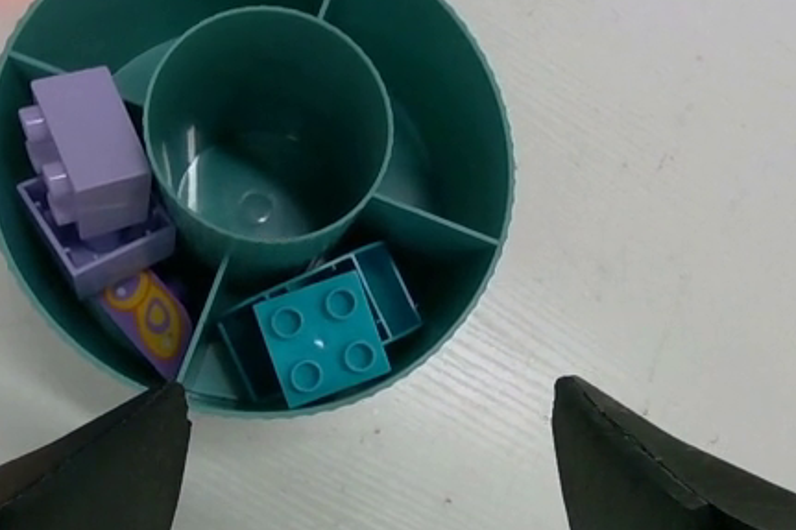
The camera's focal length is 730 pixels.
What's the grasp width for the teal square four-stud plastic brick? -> 3.1 cm
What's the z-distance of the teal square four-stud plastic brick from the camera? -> 20.7 cm
